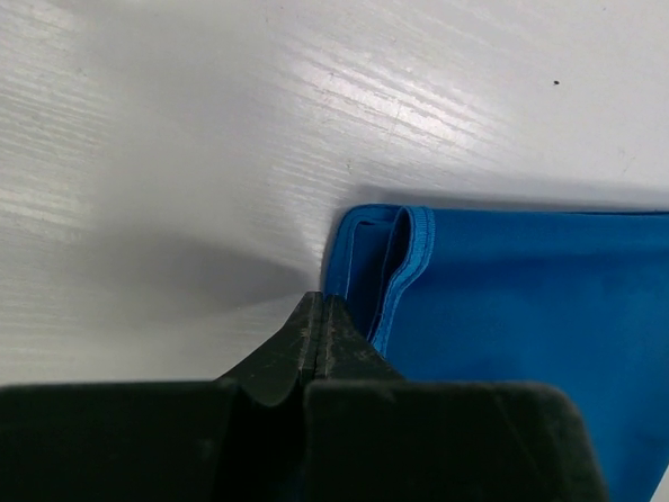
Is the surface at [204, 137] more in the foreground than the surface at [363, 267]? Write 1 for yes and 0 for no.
1
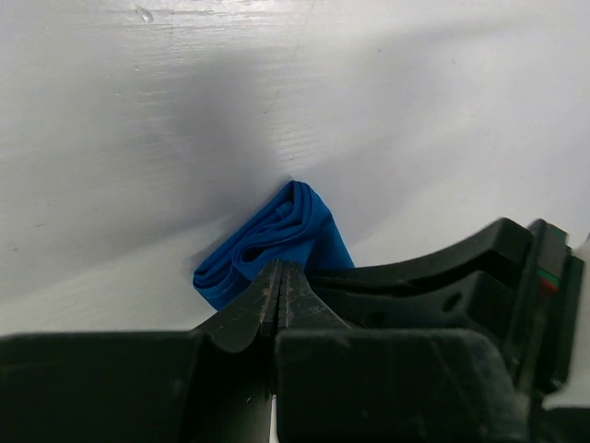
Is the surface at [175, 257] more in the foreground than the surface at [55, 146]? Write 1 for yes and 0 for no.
0
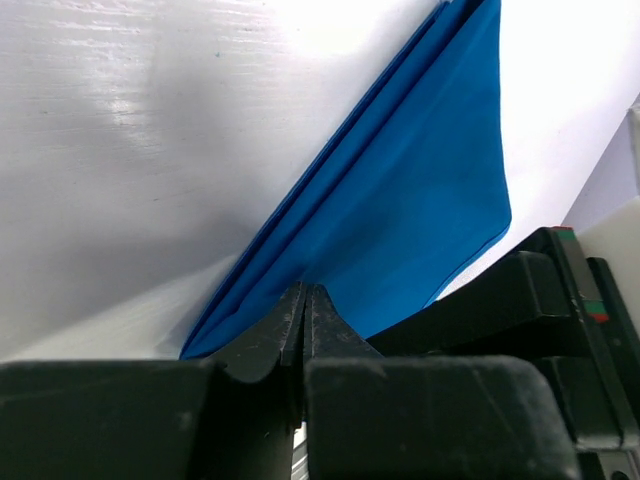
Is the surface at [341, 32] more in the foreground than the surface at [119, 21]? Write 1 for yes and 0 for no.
0
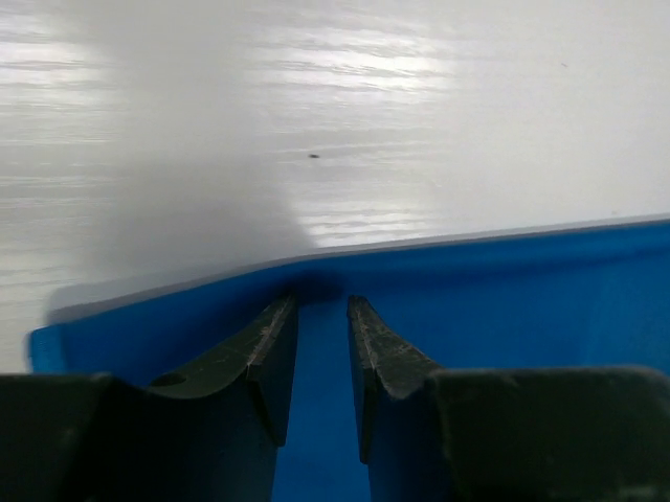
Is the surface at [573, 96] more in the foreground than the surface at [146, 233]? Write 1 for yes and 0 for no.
0
